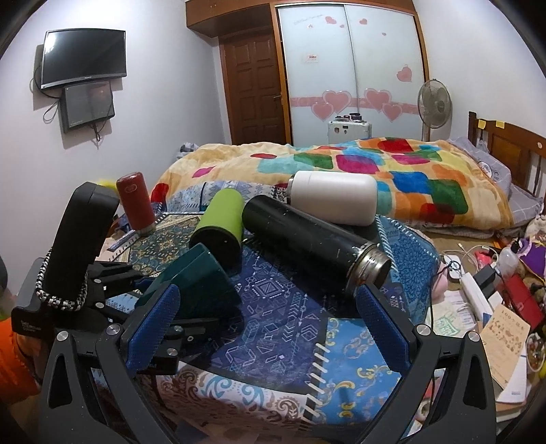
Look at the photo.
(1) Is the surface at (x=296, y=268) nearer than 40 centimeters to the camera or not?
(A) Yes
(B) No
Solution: (A)
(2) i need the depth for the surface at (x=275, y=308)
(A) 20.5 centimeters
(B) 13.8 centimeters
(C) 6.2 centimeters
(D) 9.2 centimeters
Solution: (A)
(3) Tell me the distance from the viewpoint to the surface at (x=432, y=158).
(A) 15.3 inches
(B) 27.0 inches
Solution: (B)
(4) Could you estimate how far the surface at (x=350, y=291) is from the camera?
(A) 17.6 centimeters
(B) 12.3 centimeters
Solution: (A)
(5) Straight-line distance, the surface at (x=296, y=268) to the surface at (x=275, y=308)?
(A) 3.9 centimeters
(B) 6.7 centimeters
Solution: (B)
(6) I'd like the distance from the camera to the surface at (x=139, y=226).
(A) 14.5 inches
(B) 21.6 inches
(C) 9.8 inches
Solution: (A)
